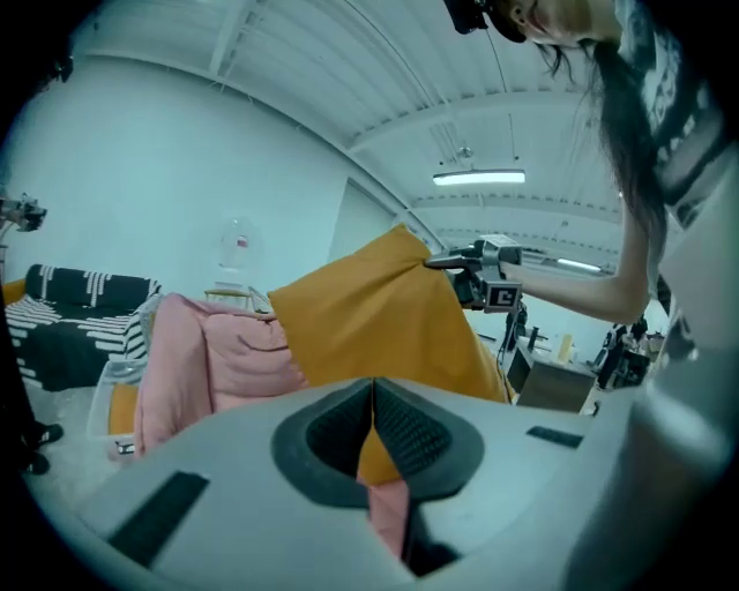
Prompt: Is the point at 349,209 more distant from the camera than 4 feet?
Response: yes

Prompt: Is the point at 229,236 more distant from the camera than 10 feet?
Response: no

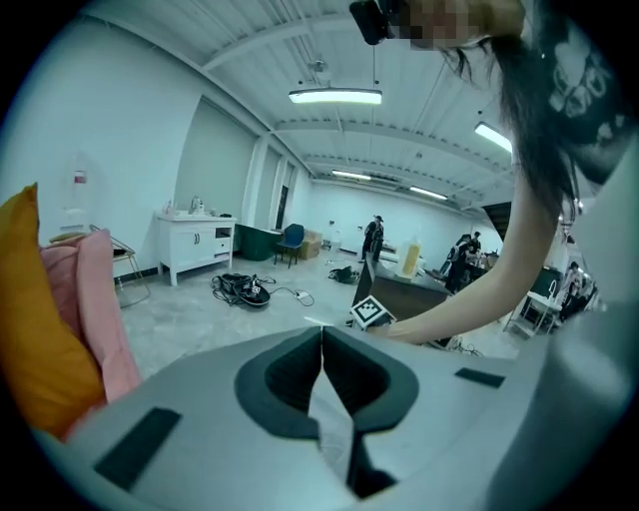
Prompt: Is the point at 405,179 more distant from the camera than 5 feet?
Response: yes

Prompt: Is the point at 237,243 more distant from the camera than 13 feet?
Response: no

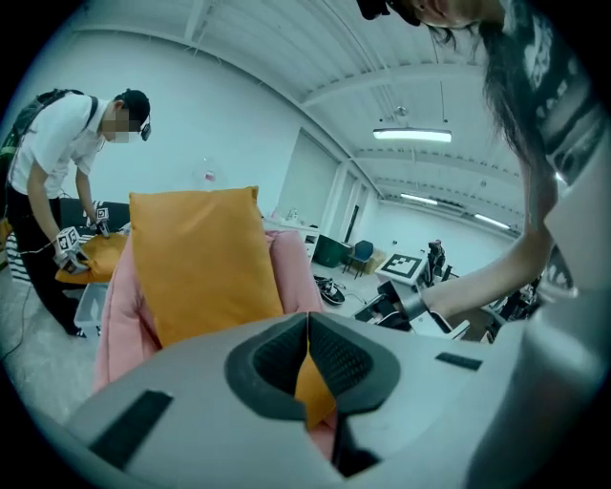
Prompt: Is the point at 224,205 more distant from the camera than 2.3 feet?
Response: no

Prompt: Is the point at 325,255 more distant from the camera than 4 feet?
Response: yes

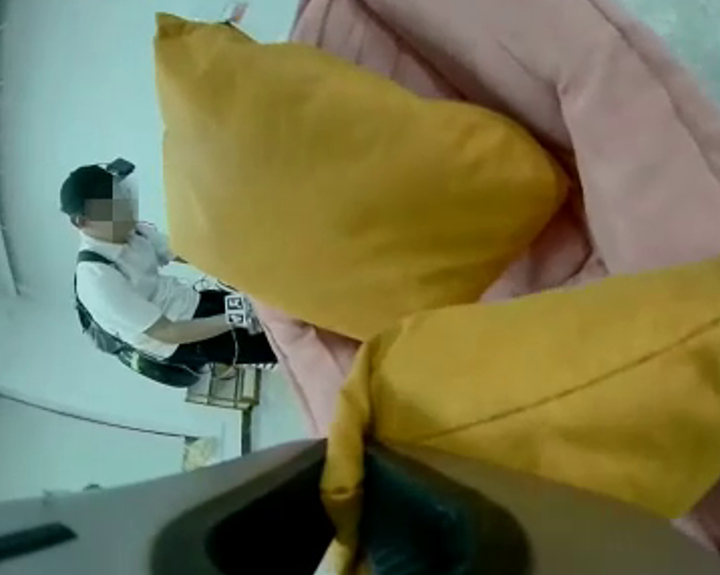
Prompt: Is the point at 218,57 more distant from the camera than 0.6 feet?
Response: yes

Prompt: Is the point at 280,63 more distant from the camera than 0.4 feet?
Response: yes

